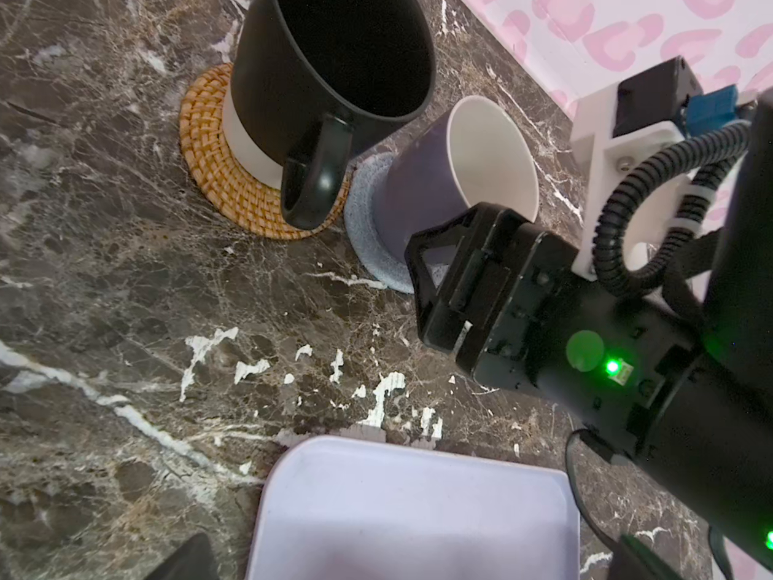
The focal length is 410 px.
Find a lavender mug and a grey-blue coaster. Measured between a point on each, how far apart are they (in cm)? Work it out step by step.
Lavender mug: pixel (446, 178), depth: about 23.6 cm
Grey-blue coaster: pixel (367, 242), depth: about 29.5 cm
Offset in the image plane: about 5.6 cm
Depth offset = 29.5 - 23.6 = 5.9 cm
Distance = sqrt(offset in the image plane^2 + depth offset^2) = sqrt(5.6^2 + 5.9^2) = 8.1 cm
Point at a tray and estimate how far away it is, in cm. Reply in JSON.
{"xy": [409, 528], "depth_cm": 28.3}
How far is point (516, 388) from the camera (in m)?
0.189
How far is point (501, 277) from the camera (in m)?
0.171
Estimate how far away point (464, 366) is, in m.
0.176
